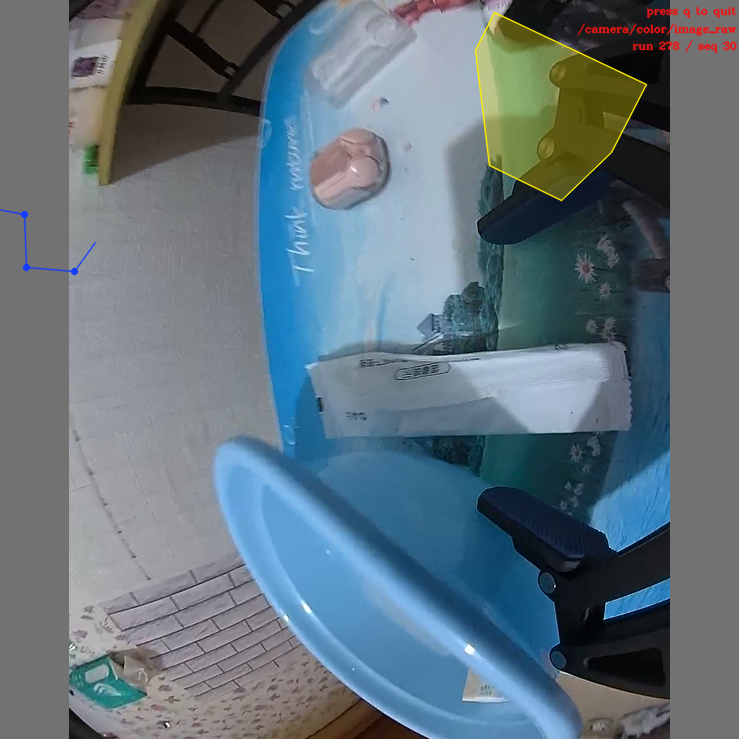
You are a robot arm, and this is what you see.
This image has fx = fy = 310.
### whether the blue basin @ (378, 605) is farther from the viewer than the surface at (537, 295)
Yes

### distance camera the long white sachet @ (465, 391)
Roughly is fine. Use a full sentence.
In camera coordinates, the long white sachet @ (465, 391) has a depth of 5 inches.

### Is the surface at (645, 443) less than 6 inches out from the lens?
Yes

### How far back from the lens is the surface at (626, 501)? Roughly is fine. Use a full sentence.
The surface at (626, 501) lies at roughly 4 inches from the camera.

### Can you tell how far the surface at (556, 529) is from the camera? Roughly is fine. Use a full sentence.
Relative to the camera, the surface at (556, 529) sits at a depth of 3 inches.

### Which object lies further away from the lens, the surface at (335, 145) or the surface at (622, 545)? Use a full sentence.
Seen from the camera, of the surface at (335, 145) and the surface at (622, 545) the further one is the surface at (335, 145).

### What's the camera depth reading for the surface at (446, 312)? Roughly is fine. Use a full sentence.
The distance between the camera and the surface at (446, 312) comes out to 6 inches.

